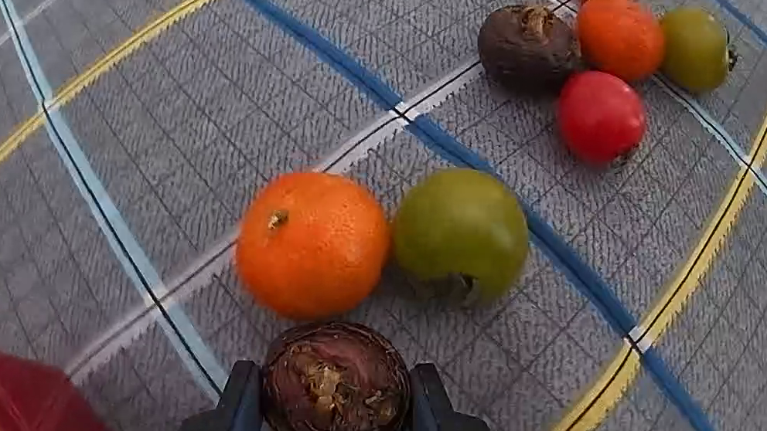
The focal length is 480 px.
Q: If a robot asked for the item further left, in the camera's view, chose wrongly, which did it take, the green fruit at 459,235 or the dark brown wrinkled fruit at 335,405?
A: the green fruit
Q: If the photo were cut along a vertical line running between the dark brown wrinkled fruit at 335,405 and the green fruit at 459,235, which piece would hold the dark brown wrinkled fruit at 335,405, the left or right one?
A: left
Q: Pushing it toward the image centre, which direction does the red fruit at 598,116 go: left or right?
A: left
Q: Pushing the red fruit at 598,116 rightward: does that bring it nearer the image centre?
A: no
